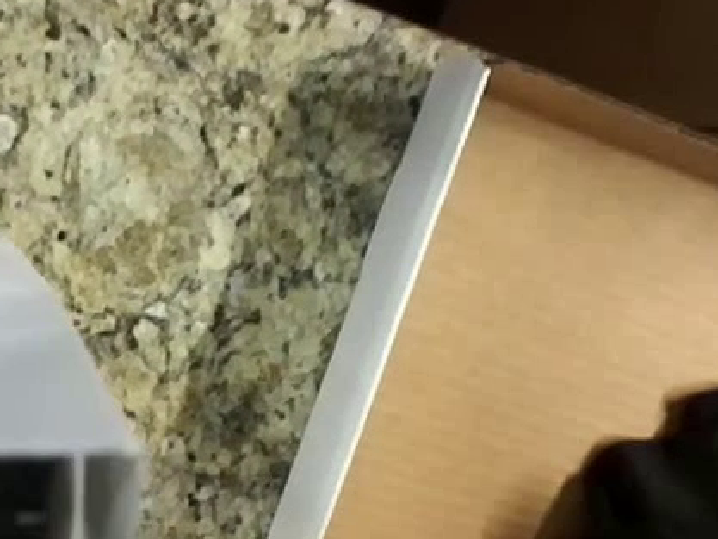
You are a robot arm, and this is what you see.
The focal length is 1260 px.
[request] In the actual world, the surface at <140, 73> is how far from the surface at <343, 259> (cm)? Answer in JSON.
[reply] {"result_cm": 10.2}
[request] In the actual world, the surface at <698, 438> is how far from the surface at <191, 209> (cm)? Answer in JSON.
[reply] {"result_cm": 21.9}
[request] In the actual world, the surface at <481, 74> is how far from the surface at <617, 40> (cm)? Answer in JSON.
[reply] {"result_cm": 53.9}
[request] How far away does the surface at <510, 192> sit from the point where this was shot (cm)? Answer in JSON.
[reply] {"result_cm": 48.2}
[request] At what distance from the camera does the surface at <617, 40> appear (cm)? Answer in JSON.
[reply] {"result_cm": 95.8}
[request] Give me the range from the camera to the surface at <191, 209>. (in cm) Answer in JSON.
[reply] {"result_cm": 45.0}
